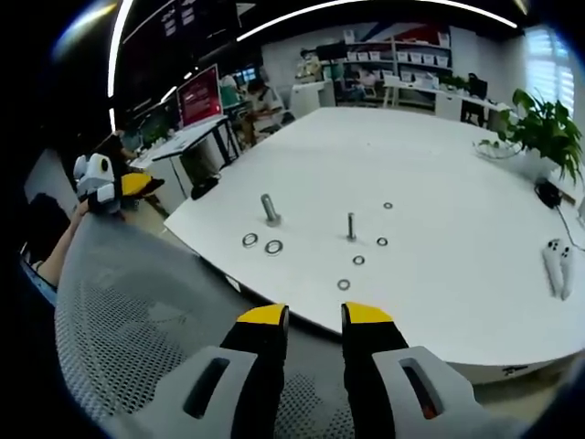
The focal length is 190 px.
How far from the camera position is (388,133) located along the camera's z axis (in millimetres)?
683

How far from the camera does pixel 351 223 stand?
322mm

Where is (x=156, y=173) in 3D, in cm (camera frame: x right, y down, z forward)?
(-176.0, -53.5, 171.6)

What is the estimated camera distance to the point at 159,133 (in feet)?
9.229

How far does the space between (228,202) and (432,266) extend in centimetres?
51.9

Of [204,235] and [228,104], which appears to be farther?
[228,104]

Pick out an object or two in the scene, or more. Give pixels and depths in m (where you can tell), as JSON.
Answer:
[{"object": "mesh office chair", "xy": [137, 312]}, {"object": "large white table", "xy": [439, 165], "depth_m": 0.472}]

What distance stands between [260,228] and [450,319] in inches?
15.69

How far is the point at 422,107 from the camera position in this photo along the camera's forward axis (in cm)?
365.1

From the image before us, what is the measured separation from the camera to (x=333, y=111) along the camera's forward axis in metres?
1.082

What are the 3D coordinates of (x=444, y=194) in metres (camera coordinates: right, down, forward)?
(0.335, -0.060, 0.380)

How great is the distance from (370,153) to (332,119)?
1.590 feet

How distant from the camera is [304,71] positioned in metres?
4.097

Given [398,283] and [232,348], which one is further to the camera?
[398,283]

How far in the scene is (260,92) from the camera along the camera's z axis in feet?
6.935

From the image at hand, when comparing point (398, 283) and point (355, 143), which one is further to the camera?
point (355, 143)

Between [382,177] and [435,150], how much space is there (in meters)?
0.300

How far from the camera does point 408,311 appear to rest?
227mm
